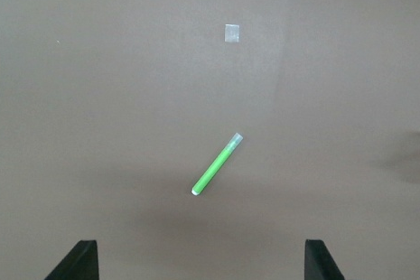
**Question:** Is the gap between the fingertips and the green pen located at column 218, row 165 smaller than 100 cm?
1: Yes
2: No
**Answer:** 1

